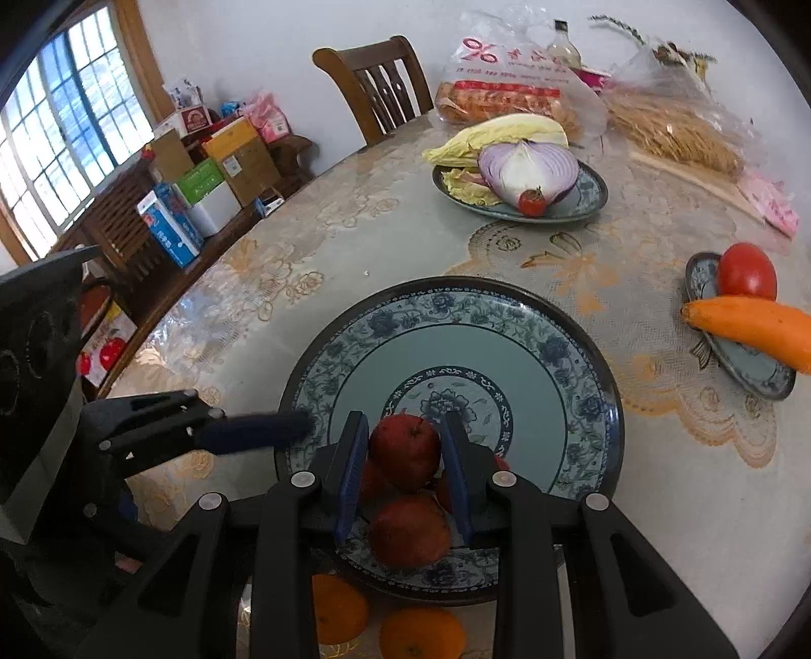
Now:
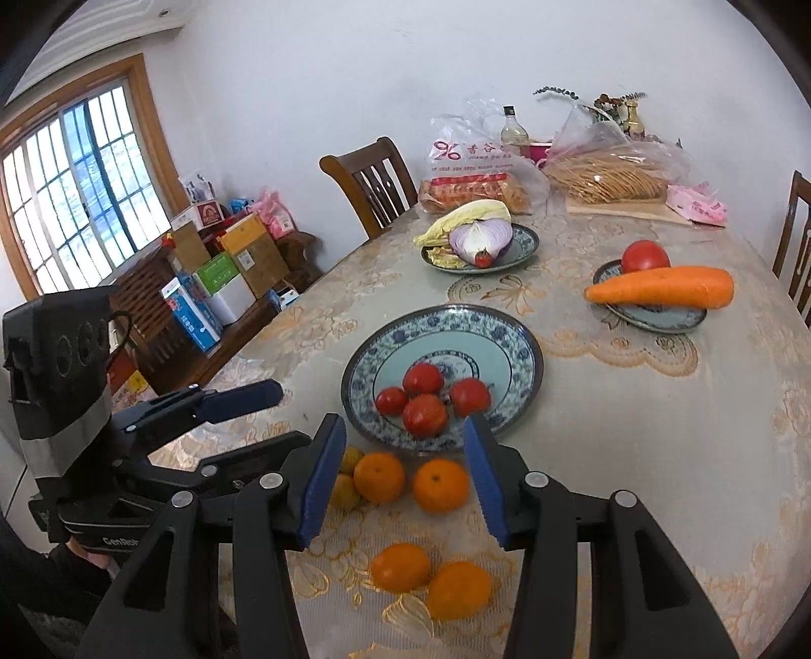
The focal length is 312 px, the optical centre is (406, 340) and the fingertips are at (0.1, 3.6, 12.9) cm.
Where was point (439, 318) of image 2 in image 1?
[454, 298]
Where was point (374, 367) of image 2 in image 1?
[335, 381]
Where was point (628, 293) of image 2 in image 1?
[740, 328]
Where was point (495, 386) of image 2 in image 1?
[537, 460]
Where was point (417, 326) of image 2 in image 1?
[414, 308]
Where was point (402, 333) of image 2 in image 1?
[387, 318]
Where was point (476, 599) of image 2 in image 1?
out of view
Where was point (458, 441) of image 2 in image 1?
[459, 569]
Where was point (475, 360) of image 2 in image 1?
[508, 398]
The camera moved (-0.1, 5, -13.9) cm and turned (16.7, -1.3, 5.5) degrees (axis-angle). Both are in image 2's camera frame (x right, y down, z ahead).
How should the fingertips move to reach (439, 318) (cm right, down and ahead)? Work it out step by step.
In image 1: (454, 298)
Lens distortion: small
Corrected for the turn = (454, 298) rotated by (-16.7, 1.3, -5.5) degrees = (462, 385)
Shift in y = 385 - 318 = 67 px
Pixels from centre = 385 - 340 = 45 px
Depth = (focal length × move down - pixels from centre × move ahead) / shift = (312 × 5 - 45 × (-13.9)) / 67 = (1560 - (-625.5)) / 67 = 2185.5 / 67 = 32.6 cm
Right of the camera = (x - centre x) × depth / focal length = (439 - 406) × 32.6 / 312 = 3.4 cm
Down from the camera = (y - centre y) × depth / focal length = (318 - 340) × 32.6 / 312 = -2.3 cm
From the fingertips = (right, down, depth) - fingertips = (3.4, -2.3, 32.6) - (0.1, 3.6, 12.9) = (3.3, -5.9, 19.7) cm
Is that point where the fingertips would close? no
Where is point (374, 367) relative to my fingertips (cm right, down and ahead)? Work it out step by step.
In image 1: (335, 381)
Lens distortion: small
Corrected for the turn = (335, 381) rotated by (-16.7, 1.3, -5.5) degrees = (346, 487)
Shift in y = 487 - 367 = 120 px
Pixels from centre = 487 - 340 = 147 px
Depth = (focal length × move down - pixels from centre × move ahead) / shift = (312 × 5 - 147 × (-13.9)) / 120 = (1560 - (-2043.3)) / 120 = 3603.3 / 120 = 30.0 cm
Right of the camera = (x - centre x) × depth / focal length = (374 - 406) × 30.0 / 312 = -3.1 cm
Down from the camera = (y - centre y) × depth / focal length = (367 - 340) × 30.0 / 312 = 2.6 cm
From the fingertips = (right, down, depth) - fingertips = (-3.1, 2.6, 30.0) - (0.1, 3.6, 12.9) = (-3.2, -1.0, 17.1) cm
Is that point where the fingertips would close? no
